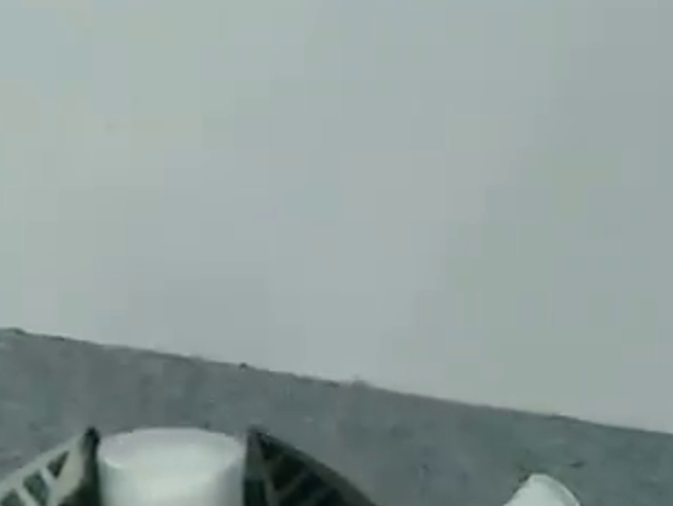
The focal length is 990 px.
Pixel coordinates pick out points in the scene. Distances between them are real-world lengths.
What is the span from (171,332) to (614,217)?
274 millimetres

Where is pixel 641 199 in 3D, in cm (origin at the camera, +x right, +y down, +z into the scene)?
(17.7, -3.0, 60.9)

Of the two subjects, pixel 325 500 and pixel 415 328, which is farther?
pixel 415 328

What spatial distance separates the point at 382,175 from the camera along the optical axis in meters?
0.580

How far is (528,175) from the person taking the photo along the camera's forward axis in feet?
1.941

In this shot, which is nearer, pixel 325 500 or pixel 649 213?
pixel 325 500

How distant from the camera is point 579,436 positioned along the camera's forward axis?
663 mm

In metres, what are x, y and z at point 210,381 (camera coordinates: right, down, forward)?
(-0.075, 0.076, 0.587)

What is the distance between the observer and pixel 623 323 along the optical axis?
66.2cm

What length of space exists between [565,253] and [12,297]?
1.107 ft

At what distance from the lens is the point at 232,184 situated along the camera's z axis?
57.4 cm

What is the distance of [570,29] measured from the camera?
1.755 feet

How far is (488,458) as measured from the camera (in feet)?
2.015

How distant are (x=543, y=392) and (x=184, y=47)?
0.339 meters

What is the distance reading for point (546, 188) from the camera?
59.8cm

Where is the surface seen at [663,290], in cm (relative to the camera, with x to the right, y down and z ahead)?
(20.2, 2.4, 64.8)

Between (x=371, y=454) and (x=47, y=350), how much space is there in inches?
7.84

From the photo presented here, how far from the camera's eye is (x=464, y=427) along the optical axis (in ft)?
2.084

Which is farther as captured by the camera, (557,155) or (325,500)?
(557,155)

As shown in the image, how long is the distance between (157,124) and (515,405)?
0.313 meters

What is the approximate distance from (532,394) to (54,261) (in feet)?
1.080
